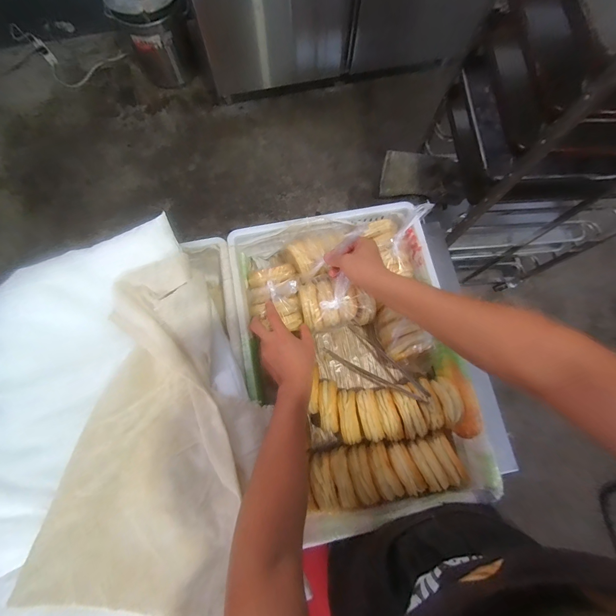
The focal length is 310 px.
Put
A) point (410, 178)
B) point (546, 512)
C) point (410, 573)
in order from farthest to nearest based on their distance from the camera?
1. point (546, 512)
2. point (410, 178)
3. point (410, 573)

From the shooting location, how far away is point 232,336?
0.597m

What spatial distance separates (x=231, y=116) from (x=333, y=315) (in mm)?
1790

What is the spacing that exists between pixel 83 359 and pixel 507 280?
1756 millimetres

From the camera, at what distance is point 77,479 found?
48.1 cm

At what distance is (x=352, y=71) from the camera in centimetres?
180.0

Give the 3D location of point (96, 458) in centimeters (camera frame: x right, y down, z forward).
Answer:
(-34.2, 24.4, 49.8)

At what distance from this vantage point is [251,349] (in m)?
0.597

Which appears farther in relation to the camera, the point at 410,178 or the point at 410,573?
the point at 410,178

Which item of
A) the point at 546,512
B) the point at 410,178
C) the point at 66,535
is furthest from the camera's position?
the point at 546,512

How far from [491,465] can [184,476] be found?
21.04 inches

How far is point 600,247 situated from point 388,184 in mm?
1334

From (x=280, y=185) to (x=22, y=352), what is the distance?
143.4 centimetres

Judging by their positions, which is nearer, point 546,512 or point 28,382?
point 28,382

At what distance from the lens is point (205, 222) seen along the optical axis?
5.684ft

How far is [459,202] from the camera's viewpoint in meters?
1.151

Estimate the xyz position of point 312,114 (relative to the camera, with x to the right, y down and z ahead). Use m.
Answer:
(0.027, -1.123, 1.785)

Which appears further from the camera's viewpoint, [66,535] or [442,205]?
[442,205]

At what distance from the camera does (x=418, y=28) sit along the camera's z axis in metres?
1.918

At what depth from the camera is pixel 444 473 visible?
553 millimetres

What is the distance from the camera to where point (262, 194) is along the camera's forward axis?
67.09 inches

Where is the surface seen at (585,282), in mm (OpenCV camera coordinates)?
(1442, -131, 1601)

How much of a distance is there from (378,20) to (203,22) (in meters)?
0.859
